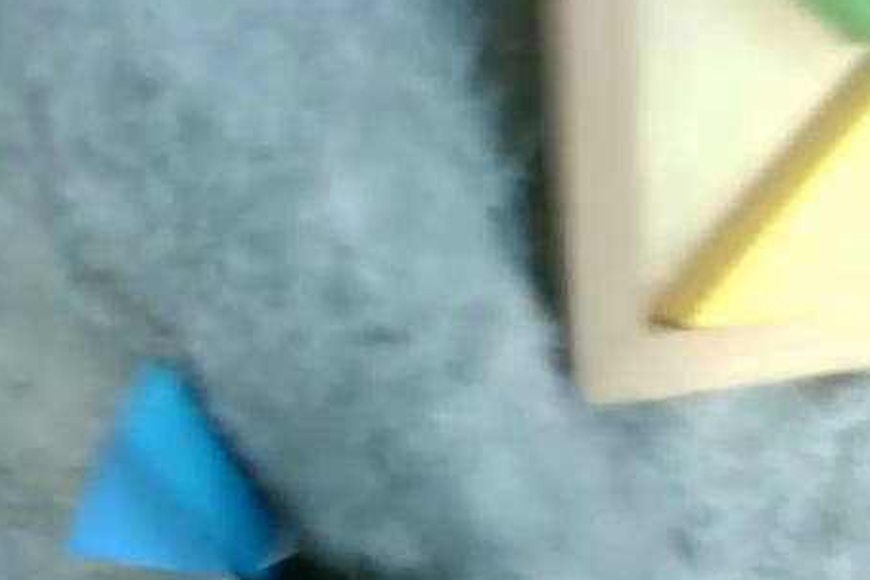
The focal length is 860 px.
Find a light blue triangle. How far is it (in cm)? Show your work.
Position in the image: (171, 485)
Opposite edges: (177, 570), (204, 408)
Span in the image = √((204 - 177)² + (570 - 408)²) = 164 px
Physical span ≈ 2.5 cm
Depth = focal length × physical span / span in the image = 860 × 2.5 / 164 = 13.1 cm
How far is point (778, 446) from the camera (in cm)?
14.2
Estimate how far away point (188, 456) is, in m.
0.127
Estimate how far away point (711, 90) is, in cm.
11.9
